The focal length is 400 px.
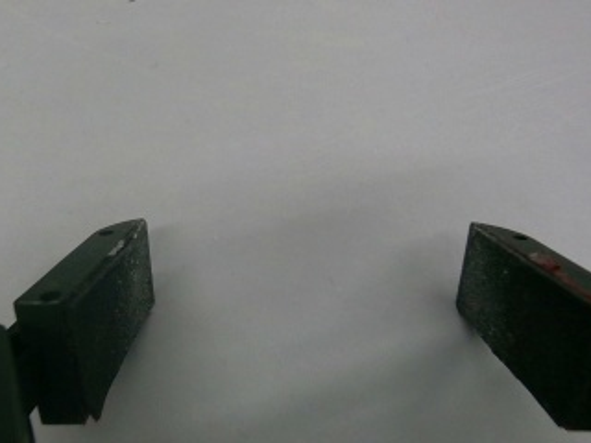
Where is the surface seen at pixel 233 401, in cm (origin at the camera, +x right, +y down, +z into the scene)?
(-1.5, 4.4, 9.6)

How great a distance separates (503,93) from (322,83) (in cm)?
6.5

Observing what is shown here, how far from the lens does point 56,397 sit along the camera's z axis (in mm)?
62

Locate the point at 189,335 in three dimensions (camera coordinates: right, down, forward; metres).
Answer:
(-0.028, 0.030, 0.103)

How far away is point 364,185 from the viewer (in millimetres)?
127

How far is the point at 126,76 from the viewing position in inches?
5.64

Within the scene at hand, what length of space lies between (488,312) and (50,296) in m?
0.080

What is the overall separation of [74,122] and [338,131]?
3.56 inches

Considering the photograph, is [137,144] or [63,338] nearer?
[63,338]

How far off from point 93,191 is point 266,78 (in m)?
0.073

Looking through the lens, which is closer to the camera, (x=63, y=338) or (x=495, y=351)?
(x=63, y=338)

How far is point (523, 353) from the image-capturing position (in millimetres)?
74

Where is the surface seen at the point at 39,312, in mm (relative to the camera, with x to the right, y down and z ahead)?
(-39, 14, 58)

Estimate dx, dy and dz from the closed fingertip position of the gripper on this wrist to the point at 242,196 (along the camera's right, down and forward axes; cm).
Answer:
(-1.7, -1.5, 0.8)

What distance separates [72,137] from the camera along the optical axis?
129 mm

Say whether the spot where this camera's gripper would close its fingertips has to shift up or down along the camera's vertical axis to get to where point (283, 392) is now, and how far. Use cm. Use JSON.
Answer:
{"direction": "down", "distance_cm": 3.4}

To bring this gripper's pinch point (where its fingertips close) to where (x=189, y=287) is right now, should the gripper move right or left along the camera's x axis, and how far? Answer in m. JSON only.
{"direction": "left", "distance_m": 0.030}

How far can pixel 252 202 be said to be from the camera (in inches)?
4.80

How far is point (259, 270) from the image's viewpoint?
0.368 ft

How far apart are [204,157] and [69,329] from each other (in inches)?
3.09

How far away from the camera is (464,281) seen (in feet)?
0.338

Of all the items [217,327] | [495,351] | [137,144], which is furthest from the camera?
[137,144]

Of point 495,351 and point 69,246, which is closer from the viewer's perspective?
point 495,351

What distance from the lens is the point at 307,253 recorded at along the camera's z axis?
0.378ft

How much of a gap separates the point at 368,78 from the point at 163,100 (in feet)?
0.246

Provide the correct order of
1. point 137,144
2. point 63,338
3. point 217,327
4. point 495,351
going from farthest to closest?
point 137,144
point 217,327
point 495,351
point 63,338

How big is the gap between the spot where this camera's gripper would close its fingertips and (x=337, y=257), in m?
0.011
